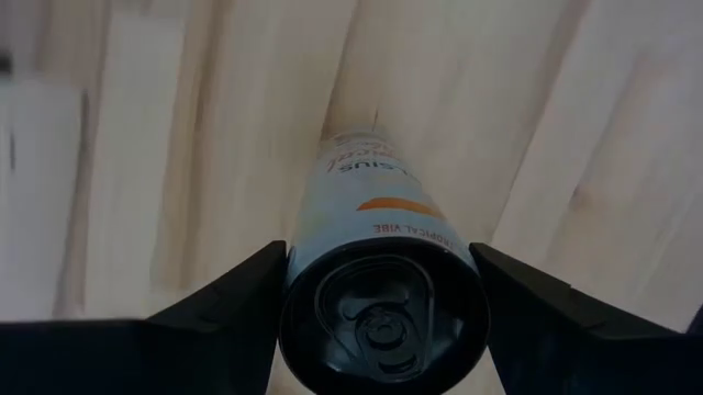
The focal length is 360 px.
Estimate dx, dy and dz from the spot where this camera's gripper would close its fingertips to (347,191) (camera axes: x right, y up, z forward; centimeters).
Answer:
(-1.2, 2.2, 0.4)

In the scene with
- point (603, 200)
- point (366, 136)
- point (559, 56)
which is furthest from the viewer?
point (603, 200)

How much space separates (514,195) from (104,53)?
0.28m

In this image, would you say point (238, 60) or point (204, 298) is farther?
point (238, 60)

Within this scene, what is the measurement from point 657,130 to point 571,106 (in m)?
0.07

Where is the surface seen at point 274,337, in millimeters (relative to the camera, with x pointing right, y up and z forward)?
(-20, -34, 89)

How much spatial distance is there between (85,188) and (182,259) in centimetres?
7.6

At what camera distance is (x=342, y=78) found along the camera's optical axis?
0.22m

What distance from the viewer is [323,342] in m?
0.09

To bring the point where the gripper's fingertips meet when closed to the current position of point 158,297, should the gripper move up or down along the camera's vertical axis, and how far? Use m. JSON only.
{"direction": "down", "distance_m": 0.050}

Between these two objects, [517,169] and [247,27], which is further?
[517,169]

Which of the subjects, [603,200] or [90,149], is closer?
[90,149]

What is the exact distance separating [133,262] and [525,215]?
27.9cm

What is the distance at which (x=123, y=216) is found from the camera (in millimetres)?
234

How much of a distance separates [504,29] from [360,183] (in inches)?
6.80

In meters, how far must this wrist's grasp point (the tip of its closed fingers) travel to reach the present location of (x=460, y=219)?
0.16

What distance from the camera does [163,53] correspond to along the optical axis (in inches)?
8.24

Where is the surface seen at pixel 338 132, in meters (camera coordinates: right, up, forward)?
(-0.010, 0.045, 0.230)

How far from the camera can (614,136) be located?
9.68 inches

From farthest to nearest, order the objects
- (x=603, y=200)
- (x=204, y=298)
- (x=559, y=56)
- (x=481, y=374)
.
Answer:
(x=481, y=374) → (x=603, y=200) → (x=559, y=56) → (x=204, y=298)

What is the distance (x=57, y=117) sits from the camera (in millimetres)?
214

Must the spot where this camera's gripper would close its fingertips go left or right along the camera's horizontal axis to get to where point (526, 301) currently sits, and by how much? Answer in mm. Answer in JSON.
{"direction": "right", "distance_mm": 27}

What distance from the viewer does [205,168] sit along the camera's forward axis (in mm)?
230

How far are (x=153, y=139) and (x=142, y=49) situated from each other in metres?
0.05

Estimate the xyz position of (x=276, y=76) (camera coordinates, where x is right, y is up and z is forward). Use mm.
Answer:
(-48, 77, 218)

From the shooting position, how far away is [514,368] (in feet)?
0.27

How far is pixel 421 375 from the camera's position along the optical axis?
0.10m
